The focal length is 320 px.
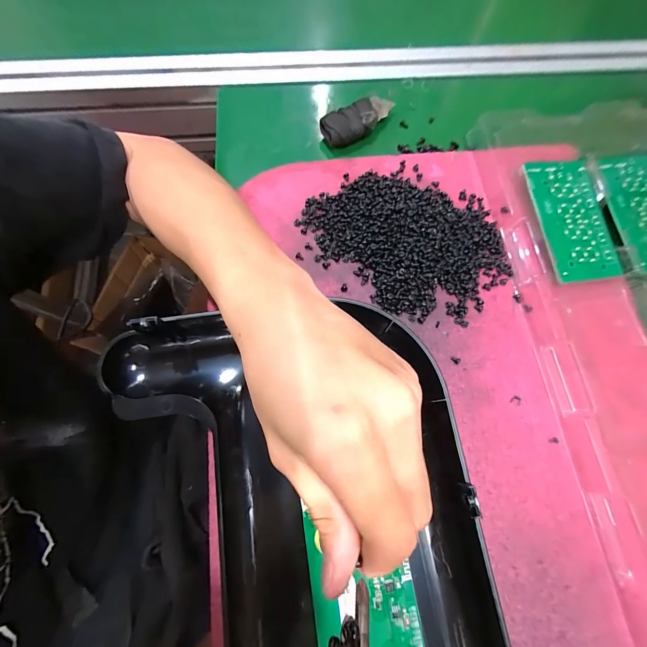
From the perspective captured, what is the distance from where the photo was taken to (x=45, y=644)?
26.9 centimetres

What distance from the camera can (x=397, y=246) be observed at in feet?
0.814

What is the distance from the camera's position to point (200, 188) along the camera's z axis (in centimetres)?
21.5

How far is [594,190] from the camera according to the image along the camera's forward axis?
0.889ft

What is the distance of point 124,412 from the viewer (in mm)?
200

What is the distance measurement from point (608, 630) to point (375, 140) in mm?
392

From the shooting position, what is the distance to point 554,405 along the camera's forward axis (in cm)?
22.9

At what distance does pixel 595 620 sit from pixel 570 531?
0.048m

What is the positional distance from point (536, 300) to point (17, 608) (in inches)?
18.59

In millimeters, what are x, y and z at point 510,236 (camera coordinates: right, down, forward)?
(152, -71, 262)

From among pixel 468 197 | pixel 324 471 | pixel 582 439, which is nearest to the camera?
pixel 324 471

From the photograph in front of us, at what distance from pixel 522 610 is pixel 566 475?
0.285 feet

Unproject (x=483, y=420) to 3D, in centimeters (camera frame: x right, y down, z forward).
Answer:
(11.3, 6.9, 22.7)

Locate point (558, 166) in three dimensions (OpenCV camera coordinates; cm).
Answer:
(19.8, -13.2, 27.1)

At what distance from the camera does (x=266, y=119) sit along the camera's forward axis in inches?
11.71

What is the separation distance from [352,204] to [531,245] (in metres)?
0.147

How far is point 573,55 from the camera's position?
335 millimetres

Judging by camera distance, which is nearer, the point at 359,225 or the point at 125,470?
the point at 359,225

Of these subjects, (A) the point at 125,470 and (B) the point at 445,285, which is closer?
(B) the point at 445,285

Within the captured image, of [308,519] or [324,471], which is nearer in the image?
[324,471]

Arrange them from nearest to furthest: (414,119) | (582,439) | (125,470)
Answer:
(582,439), (414,119), (125,470)

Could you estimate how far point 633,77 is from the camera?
324mm

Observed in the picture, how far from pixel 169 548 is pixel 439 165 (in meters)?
0.459
